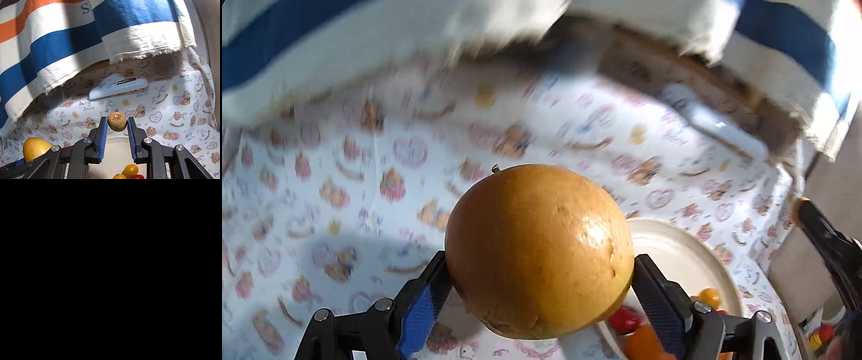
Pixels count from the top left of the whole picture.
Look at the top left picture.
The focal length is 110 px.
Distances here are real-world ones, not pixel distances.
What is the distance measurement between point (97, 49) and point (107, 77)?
10.4 centimetres

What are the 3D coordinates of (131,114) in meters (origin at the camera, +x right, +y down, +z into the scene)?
(0.053, 0.063, 0.260)

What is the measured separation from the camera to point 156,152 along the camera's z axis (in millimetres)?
58

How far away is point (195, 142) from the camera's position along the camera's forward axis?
0.200m

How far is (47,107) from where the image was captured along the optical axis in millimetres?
285

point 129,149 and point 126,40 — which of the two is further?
point 129,149

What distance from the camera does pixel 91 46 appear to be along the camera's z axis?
0.260 meters

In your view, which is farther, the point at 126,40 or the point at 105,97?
the point at 105,97

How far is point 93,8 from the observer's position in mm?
163

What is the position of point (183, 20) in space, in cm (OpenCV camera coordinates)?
(13.2, -13.0, 13.1)

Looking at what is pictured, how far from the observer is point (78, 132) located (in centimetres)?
28.3

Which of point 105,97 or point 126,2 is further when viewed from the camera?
point 105,97

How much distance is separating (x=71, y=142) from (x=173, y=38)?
382 mm

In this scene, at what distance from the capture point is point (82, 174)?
0.141 ft

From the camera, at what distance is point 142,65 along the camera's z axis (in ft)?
1.110

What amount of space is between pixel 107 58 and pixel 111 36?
0.338 ft

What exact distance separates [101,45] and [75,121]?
211mm
